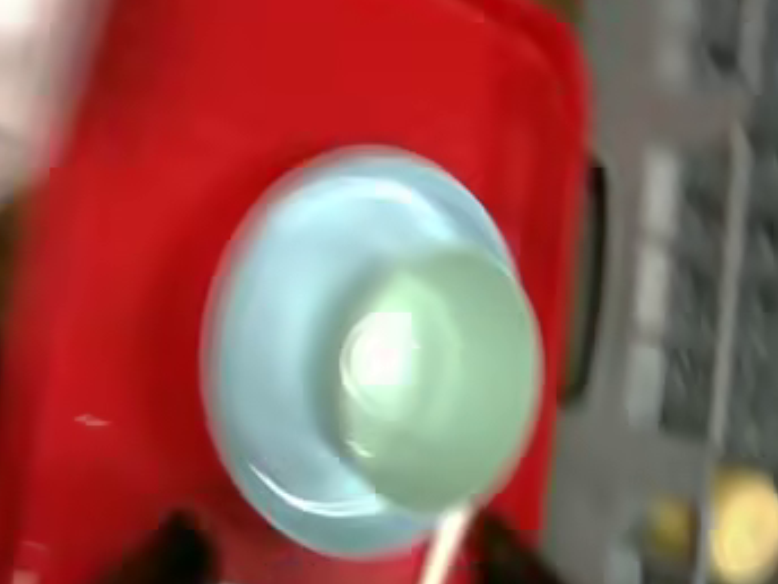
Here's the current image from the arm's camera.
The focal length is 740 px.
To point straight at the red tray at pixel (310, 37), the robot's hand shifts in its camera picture up.
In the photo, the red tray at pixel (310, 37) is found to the left of the gripper.
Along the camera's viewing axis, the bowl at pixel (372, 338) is 36 cm out.
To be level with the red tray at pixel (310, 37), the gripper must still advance 28 cm.
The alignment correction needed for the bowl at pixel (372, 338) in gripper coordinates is 2 cm right and 11 cm down.
